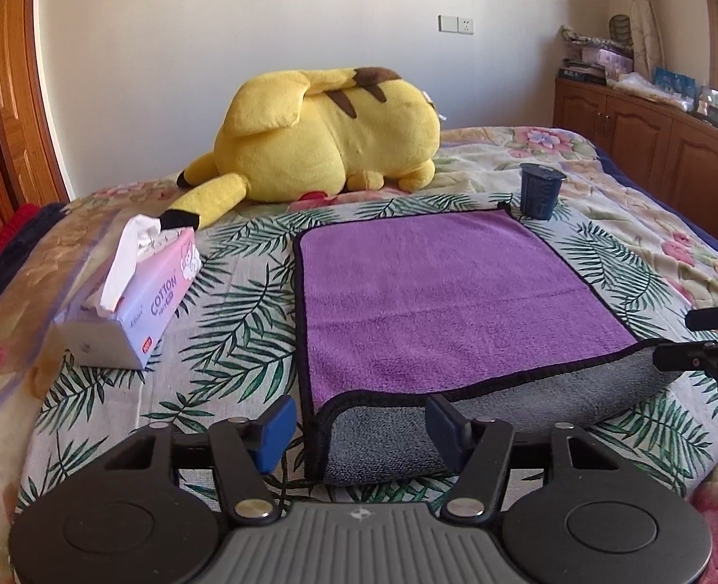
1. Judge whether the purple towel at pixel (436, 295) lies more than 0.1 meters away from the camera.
yep
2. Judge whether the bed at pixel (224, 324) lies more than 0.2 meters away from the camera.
yep
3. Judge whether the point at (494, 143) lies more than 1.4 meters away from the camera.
nope
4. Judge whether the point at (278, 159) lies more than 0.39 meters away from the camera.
yep
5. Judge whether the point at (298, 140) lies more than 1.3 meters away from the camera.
nope
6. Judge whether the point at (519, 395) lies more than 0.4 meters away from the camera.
nope
